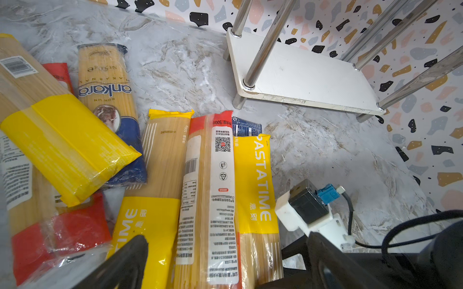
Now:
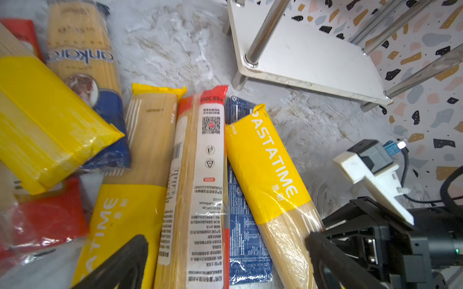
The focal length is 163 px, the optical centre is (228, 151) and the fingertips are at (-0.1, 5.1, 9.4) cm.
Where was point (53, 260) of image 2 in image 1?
[82, 263]
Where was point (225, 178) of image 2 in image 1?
[236, 188]
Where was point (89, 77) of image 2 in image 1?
[112, 107]
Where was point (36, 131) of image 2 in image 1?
[74, 154]
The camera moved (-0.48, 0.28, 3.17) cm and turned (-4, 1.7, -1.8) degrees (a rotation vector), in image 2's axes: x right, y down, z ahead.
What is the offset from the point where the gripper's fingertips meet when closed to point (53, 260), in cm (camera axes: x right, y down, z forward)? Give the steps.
In image 1: (82, 263)
Lens distortion: small
With the camera's turn undone = (82, 263) rotated by (4, -1.7, 1.8) degrees = (76, 245)
Parallax in x = 76 - 53 = 23 px
Pixels from centre = 76 - 228 = -152 px
Depth = (focal length * move right - pixels from centre * move ahead) / parallax = (163 * (-0.48) - (-152) * 3.17) / 23 = (-78.24 - (-481.84)) / 23 = 403.6 / 23 = 17.5 cm
Right of the camera ≈ -18.9 cm
Down from the camera ≈ 10.9 cm
From the fingertips = (right, down, depth) - fingertips = (-18.9, 10.9, 17.5) - (-0.1, 5.1, 9.4) = (-18.8, 5.8, 8.1) cm
Is that point where the fingertips would close? no
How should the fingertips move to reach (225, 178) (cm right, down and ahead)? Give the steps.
In image 1: (236, 188)
Lens distortion: small
With the camera's turn undone = (236, 188) rotated by (4, -1.7, 1.8) degrees = (230, 176)
Parallax in x = 230 - 225 = 5 px, too small to triangulate
Estimated depth ≈ 20.5 cm
Right of the camera ≈ -0.4 cm
Down from the camera ≈ 3.1 cm
From the fingertips = (right, down, depth) - fingertips = (-0.4, 3.1, 20.5) - (-0.1, 5.1, 9.4) = (-0.3, -2.0, 11.1) cm
Is that point where the fingertips would close? no
